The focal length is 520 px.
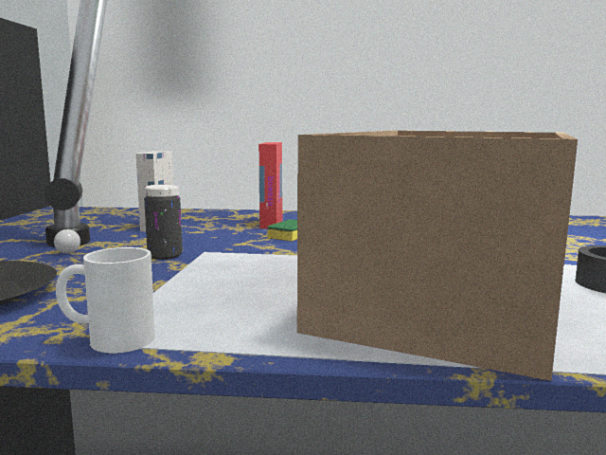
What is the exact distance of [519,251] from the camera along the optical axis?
18.59 inches

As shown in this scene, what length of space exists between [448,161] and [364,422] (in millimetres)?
1675

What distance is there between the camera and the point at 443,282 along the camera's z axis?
506 mm

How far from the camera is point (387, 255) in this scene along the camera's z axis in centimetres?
52.5

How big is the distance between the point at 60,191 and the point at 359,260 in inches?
26.24

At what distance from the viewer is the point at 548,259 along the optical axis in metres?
0.463

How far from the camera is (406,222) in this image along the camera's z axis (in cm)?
51.1

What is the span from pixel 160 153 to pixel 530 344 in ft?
2.822

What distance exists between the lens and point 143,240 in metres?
1.043

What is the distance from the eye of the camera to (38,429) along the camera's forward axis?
141.7 centimetres

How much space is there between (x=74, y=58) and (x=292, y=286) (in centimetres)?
58.8

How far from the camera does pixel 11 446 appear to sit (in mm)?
1302

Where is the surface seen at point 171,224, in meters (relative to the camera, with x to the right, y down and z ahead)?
(-0.223, -0.006, 0.886)

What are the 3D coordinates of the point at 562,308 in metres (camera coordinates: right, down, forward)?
(0.334, 0.104, 0.669)

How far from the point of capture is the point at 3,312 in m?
0.647

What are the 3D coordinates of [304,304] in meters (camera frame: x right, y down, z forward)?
(0.002, 0.085, 0.576)

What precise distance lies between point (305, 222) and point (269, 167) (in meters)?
0.593

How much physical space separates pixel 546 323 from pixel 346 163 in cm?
24.0
